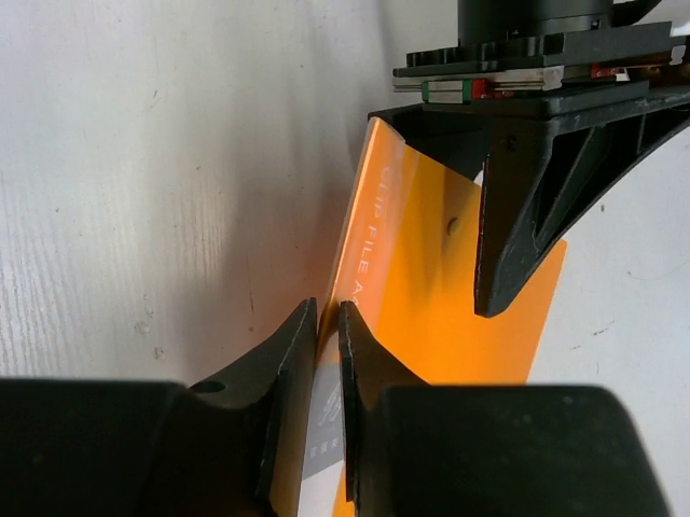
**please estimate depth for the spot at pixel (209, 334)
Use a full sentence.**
In camera coordinates, the spot at pixel (209, 334) has a depth of 0.221 metres.

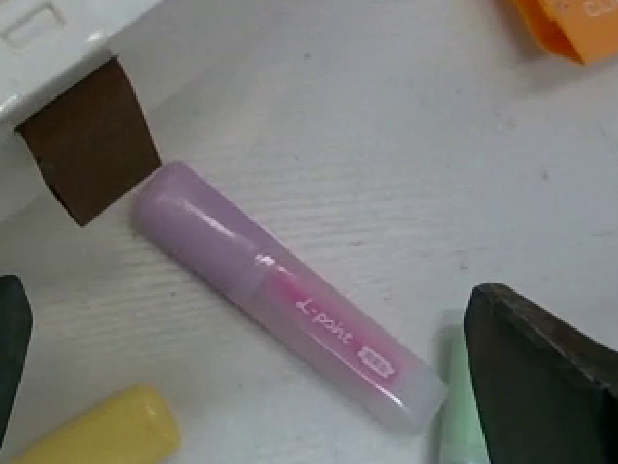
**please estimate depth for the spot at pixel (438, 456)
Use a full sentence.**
In camera coordinates, the spot at pixel (438, 456) has a depth of 0.274 metres.

